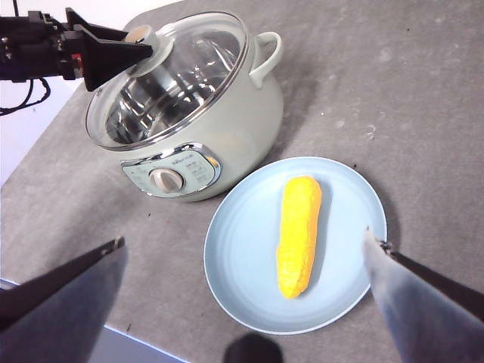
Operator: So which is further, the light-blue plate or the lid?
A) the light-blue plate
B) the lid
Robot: B
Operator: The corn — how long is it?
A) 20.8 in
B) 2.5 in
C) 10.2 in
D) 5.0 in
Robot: D
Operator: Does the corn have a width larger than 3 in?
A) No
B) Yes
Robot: A
